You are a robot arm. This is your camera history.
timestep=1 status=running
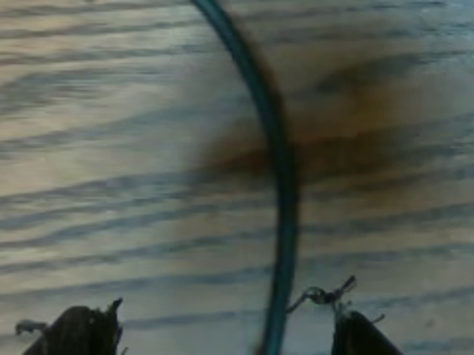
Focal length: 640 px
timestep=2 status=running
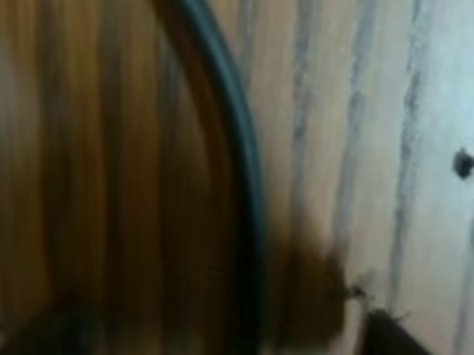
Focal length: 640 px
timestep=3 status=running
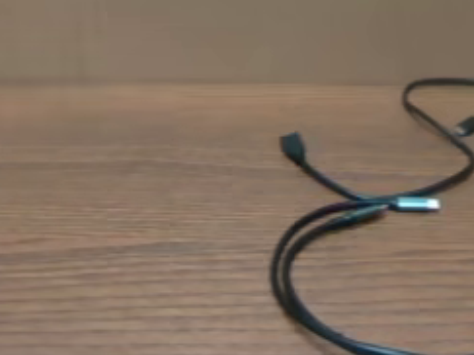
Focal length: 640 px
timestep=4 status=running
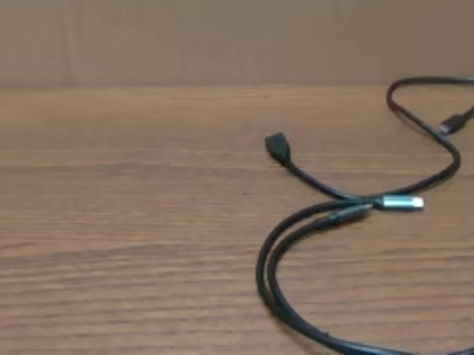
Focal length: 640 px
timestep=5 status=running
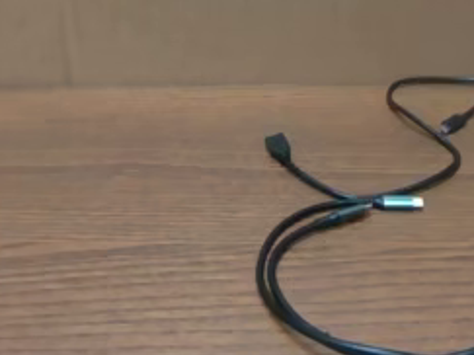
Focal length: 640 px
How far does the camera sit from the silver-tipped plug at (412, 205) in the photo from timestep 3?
17.2 inches
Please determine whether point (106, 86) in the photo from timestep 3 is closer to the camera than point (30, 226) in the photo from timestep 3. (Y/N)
N
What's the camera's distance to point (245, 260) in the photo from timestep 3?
15.6 inches
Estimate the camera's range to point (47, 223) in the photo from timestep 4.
17.1 inches
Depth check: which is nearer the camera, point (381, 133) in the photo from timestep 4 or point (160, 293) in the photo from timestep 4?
point (160, 293) in the photo from timestep 4
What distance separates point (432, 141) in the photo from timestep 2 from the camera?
3.6 inches
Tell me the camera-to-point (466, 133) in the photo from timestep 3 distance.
20.7 inches
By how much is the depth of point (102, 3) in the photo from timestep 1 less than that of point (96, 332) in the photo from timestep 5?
8.6 inches
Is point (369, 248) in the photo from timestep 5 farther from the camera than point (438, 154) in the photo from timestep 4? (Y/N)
N
